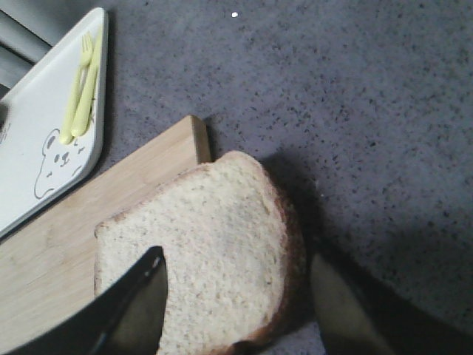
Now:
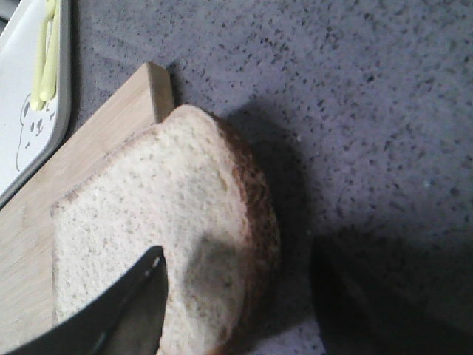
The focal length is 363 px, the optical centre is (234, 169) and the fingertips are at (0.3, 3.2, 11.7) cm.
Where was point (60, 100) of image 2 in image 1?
[96, 137]
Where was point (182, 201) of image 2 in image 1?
[231, 222]
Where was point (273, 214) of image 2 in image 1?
[301, 234]
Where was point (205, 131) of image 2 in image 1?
[252, 170]
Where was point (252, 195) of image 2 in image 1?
[289, 219]
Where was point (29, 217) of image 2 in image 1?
[55, 238]
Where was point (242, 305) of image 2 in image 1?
[282, 296]
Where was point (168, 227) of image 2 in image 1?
[217, 241]
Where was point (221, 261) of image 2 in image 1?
[263, 266]
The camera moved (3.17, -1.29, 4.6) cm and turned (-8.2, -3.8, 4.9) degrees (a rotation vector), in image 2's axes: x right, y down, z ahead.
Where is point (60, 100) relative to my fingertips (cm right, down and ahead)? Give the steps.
Same point in image 1: (96, 137)
Lens distortion: small
With the camera's turn undone = (96, 137) rotated by (8.2, 3.8, -4.9) degrees = (116, 96)
Disparity in x = 116 − 60 = 56 px
Pixels from centre = 116 − 234 = -118 px
Depth = (focal length × move right − pixels from centre × move ahead) / disparity = (363 × 3.17 − (-118) × 4.6) / 56 = (1150.71 − (-542.8)) / 56 = 1693.51 / 56 = 30.2 cm
Right of the camera ≈ -14.3 cm
Down from the camera ≈ -5.6 cm
Offset = (right, down, depth) − fingertips = (-14.3, -5.6, 30.2) − (0.3, 3.2, 11.7) = (-14.6, -8.8, 18.5) cm
Is that point where the fingertips would close? no
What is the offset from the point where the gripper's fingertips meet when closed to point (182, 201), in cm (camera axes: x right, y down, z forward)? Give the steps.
Same point in image 1: (231, 222)
Lens distortion: small
With the camera's turn undone = (231, 222) rotated by (8.2, 3.8, -4.9) degrees = (257, 169)
Disparity in x = 257 − 182 = 75 px
Pixels from centre = 257 − 234 = 23 px
Depth = (focal length × move right − pixels from centre × move ahead) / disparity = (363 × 3.17 − 23 × 4.6) / 75 = (1150.71 − 105.8) / 75 = 1044.91 / 75 = 13.9 cm
Right of the camera = (x − centre x) × depth / focal length = (182 − 234) × 13.9 / 363 = -2.0 cm
Down from the camera = (y − centre y) × depth / focal length = (201 − 169) × 13.9 / 363 = 1.2 cm
Offset = (right, down, depth) − fingertips = (-2.0, 1.2, 13.9) − (0.3, 3.2, 11.7) = (-2.3, -2.0, 2.2) cm
Is that point where the fingertips would close? no
